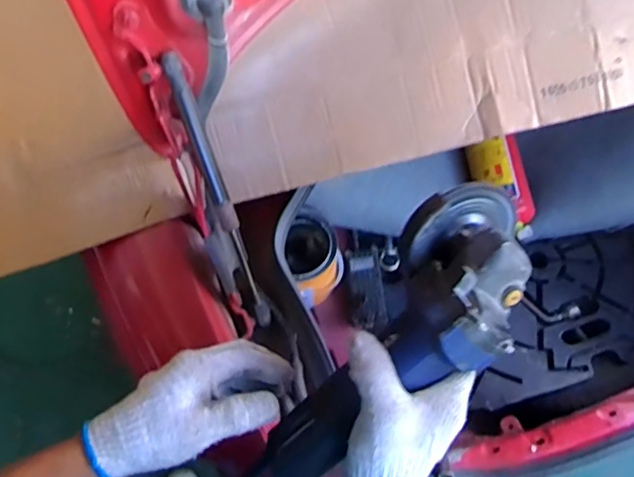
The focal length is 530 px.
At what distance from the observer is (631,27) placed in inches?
23.72

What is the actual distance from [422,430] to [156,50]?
398mm

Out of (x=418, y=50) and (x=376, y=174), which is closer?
(x=418, y=50)

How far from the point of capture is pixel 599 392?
0.983 meters

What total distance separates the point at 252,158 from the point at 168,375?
0.290 meters

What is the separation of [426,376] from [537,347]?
2.528ft

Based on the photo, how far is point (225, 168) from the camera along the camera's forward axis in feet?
2.025

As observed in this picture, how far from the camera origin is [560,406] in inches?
38.22

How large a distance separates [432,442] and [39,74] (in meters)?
0.615

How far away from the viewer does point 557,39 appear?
0.594 meters

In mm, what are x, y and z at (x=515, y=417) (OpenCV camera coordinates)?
(378, 339, 988)

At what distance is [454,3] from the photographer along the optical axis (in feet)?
1.942

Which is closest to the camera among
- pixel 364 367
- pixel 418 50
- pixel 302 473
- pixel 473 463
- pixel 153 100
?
pixel 364 367

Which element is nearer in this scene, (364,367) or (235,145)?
(364,367)

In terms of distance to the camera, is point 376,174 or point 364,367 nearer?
point 364,367

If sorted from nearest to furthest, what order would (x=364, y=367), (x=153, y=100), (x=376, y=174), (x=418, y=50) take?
1. (x=364, y=367)
2. (x=153, y=100)
3. (x=418, y=50)
4. (x=376, y=174)

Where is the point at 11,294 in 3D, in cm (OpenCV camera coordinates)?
(-93.4, 17.2, 163.7)

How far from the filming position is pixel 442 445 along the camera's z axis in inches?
14.71

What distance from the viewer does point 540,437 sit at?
2.692ft

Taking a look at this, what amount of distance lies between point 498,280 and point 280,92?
34.4 cm

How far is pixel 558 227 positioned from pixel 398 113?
69.0 centimetres

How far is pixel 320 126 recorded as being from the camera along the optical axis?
0.599 meters

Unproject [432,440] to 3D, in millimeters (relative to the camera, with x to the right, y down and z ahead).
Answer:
(81, 142, 367)
